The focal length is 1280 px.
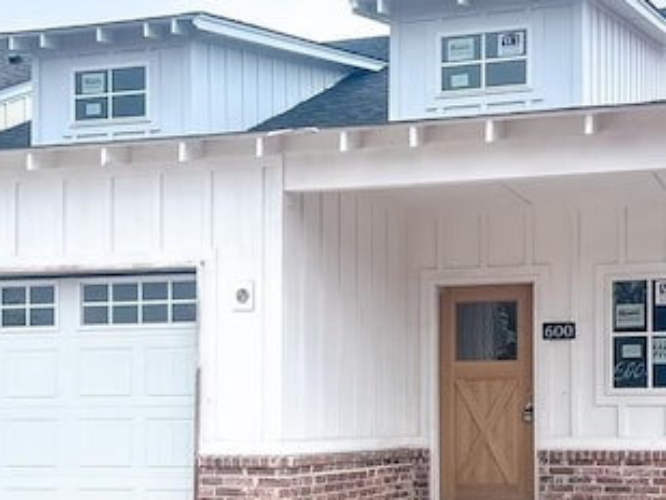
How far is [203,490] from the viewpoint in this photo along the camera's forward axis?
31.6 feet

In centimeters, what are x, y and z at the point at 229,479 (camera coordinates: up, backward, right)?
(-174, -958, -78)

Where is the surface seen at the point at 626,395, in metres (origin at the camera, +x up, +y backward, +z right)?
(-1.33, -11.71, 2.67)

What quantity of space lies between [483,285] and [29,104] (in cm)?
943

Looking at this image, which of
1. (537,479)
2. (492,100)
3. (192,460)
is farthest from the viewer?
(492,100)

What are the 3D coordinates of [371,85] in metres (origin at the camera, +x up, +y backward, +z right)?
(2.16, -17.01, 0.50)

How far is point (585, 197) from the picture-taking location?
11.3 meters

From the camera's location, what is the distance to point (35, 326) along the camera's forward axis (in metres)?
10.4

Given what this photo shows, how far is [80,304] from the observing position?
1029 cm

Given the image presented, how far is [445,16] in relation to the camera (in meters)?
14.5

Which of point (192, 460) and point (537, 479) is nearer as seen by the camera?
point (192, 460)

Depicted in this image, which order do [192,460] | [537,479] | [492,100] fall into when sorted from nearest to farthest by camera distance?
[192,460], [537,479], [492,100]

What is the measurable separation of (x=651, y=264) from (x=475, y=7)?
4.08 m

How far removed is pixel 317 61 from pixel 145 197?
792 cm

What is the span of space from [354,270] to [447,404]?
217cm

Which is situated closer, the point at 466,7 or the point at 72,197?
the point at 72,197

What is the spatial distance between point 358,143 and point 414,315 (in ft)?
10.8

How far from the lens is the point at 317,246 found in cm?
1030

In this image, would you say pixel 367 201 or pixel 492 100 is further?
pixel 492 100

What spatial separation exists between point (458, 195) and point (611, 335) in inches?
83.6

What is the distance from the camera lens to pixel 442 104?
566 inches

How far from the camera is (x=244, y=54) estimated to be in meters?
16.2

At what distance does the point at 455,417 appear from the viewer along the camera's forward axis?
12.5 m
